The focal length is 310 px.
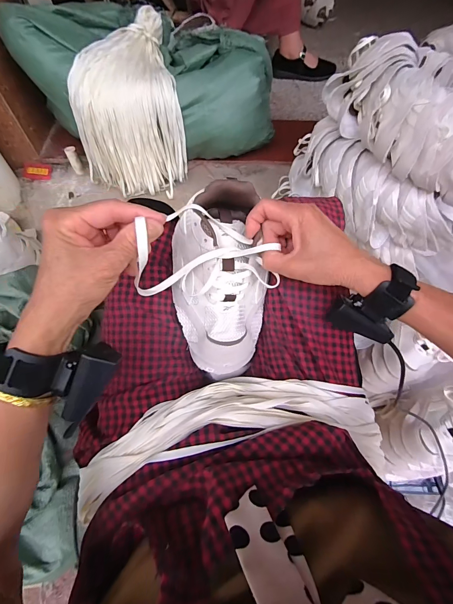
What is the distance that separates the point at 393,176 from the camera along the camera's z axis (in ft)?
2.15

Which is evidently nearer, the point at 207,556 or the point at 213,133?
the point at 207,556

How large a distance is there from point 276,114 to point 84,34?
2.002 feet

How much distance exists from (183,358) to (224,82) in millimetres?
723

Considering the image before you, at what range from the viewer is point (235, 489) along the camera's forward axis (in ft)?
0.84

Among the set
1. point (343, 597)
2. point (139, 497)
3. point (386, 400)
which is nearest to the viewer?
point (343, 597)

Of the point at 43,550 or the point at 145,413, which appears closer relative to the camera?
the point at 145,413

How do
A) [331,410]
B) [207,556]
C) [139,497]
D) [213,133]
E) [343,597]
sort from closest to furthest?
[343,597] → [207,556] → [139,497] → [331,410] → [213,133]

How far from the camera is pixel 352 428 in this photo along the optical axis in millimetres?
357

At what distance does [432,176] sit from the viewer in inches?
23.95

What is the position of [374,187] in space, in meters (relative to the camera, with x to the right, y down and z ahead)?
(0.322, -0.250, 0.676)

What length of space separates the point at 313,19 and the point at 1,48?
1.19 m

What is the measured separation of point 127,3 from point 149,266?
0.96m

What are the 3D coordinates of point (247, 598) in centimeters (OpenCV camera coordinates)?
(1.3, 17.5, 18.2)

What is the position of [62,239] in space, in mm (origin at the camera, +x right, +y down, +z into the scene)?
(-128, -48, 242)

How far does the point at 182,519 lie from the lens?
0.808ft

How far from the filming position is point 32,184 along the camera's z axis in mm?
966

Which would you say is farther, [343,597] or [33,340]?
[33,340]

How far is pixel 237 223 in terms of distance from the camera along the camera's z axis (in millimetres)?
376

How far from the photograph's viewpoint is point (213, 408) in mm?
343

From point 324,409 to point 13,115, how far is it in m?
1.07

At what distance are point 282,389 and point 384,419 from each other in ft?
1.41

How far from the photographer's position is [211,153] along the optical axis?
2.974ft
